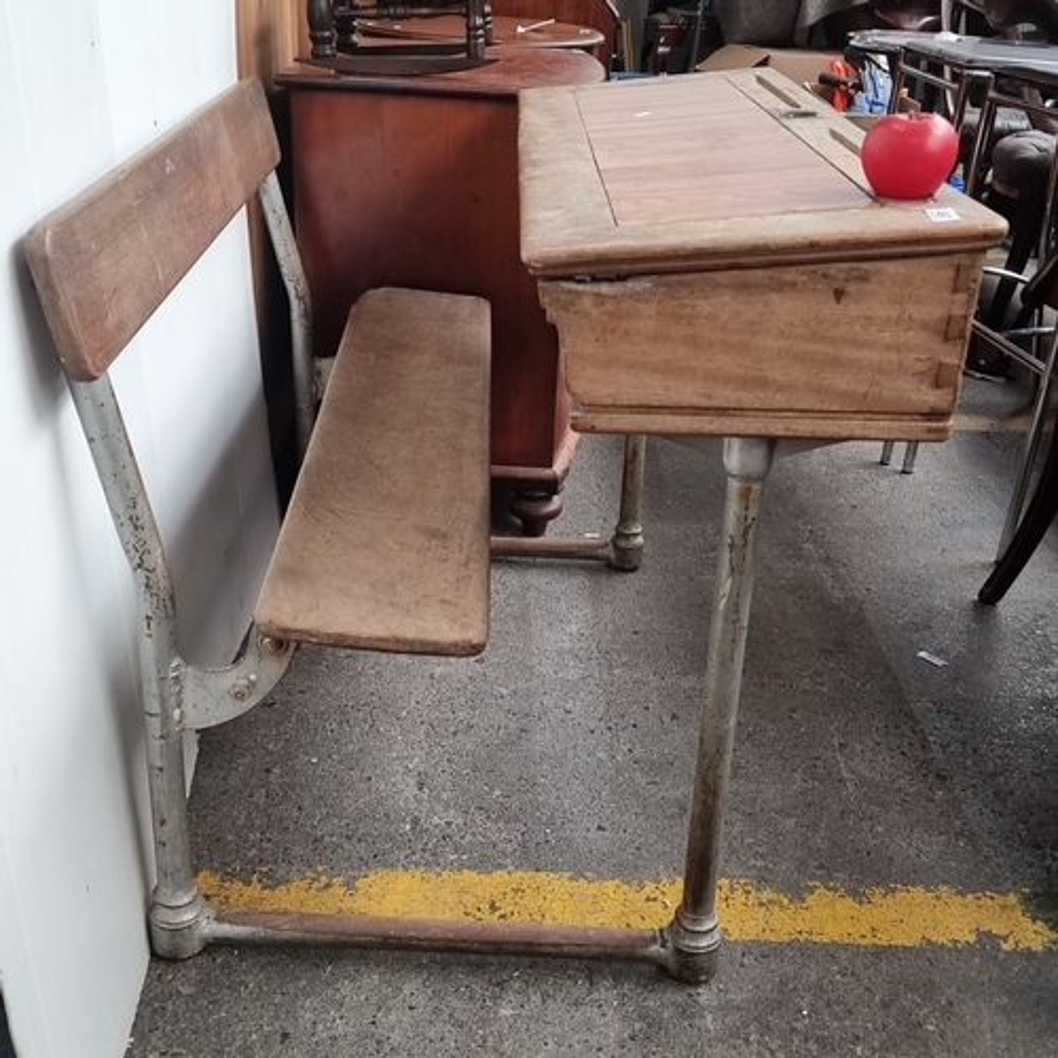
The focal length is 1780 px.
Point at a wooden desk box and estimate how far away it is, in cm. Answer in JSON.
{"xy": [741, 265], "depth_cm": 139.0}
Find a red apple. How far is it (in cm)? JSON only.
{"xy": [908, 155], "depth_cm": 141.5}
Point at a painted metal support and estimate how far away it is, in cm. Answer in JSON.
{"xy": [155, 667], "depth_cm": 162.0}
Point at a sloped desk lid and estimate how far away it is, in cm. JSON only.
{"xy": [714, 183], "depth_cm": 156.1}
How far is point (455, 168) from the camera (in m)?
2.327
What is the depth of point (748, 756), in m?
2.102
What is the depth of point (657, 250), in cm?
138.3
